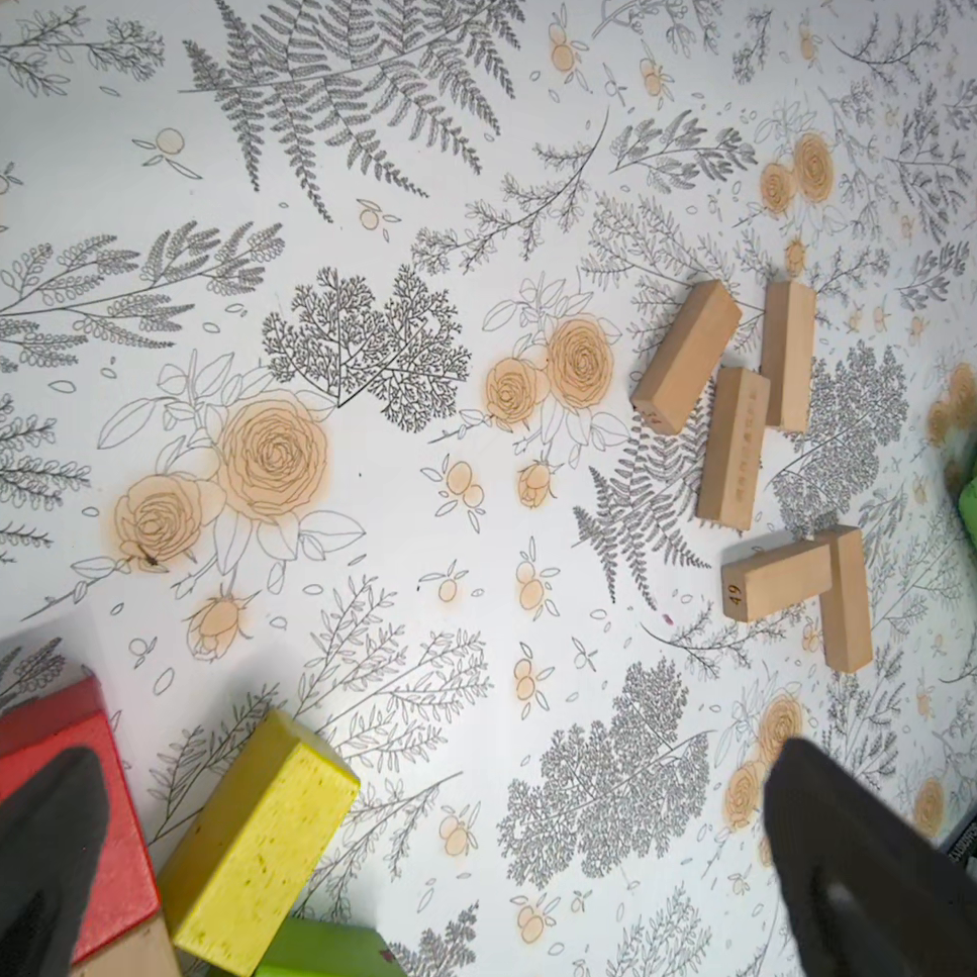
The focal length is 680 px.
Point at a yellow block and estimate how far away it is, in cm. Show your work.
Location: (243, 862)
Edges: (200, 812), (310, 877)
Size in pixels = sqrt((310 - 200)^2 + (877 - 812)^2) = 128 px
Real size ≈ 4.0 cm
Distance from the camera = focal length * real size / size in pixels = 680 * 4.0 / 128 = 21.2 cm
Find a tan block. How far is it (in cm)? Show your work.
Location: (681, 370)
Edges: (649, 426), (725, 287)
Size in pixels = sqrt((725 - 649)^2 + (426 - 287)^2) = 158 px
Real size ≈ 7.9 cm
Distance from the camera = focal length * real size / size in pixels = 680 * 7.9 / 158 = 34.0 cm
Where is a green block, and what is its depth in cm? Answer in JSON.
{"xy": [324, 959], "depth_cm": 22.4}
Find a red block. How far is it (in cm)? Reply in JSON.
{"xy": [55, 723], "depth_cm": 18.4}
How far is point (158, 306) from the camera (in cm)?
22.1
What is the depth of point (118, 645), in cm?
21.3
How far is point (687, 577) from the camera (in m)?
0.342
